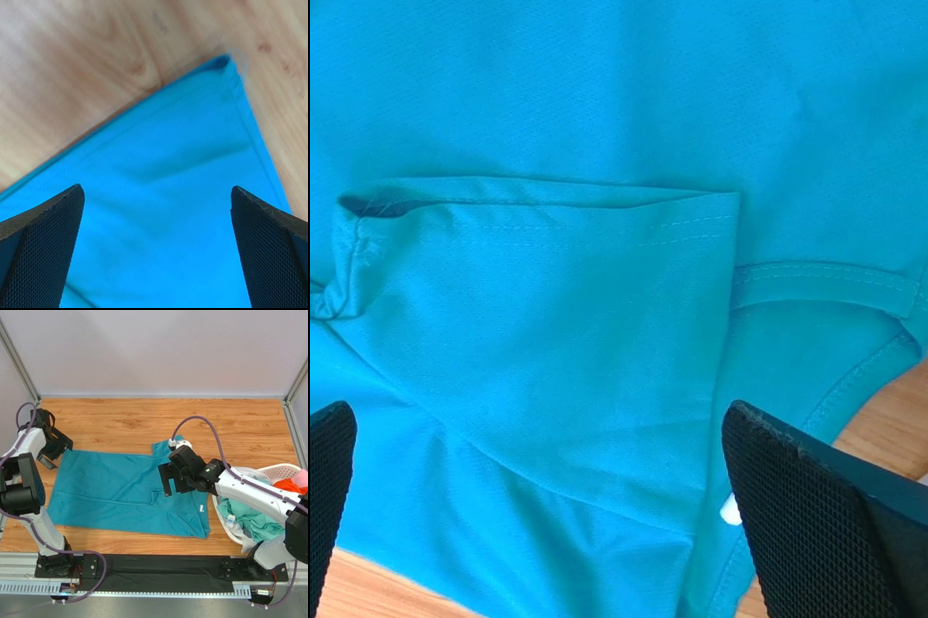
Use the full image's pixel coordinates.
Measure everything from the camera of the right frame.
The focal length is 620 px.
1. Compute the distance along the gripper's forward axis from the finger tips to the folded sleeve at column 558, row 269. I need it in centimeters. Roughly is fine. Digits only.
9
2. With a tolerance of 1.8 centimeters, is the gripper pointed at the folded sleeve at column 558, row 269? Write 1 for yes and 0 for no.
0
